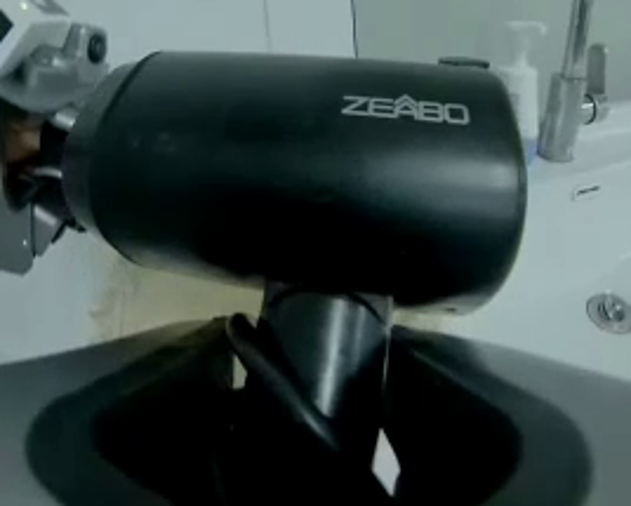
Checking: how far is the black hair dryer near (304,172) from my camera right now in inches? A rough figure will do.
Answer:
Roughly 3 inches.
How far off is the surface at (165,76) from whoever took this picture in inches? A rough figure will do.
Answer:
That's 3 inches.
Work out which of the surface at (319,132) and the surface at (241,1) is closer to the camera.
Answer:
the surface at (319,132)
Please report the distance between the lens and the surface at (177,151). Report lengths in inches. A rough figure will do.
Answer:
Close to 3 inches.
Estimate depth: the surface at (22,36). Report lengths in inches. A rough figure will do.
Answer:
The surface at (22,36) sits about 4 inches away.
Estimate how far from the lens the surface at (363,304) is. Report lengths in inches. A rough figure will do.
Answer:
Roughly 4 inches.
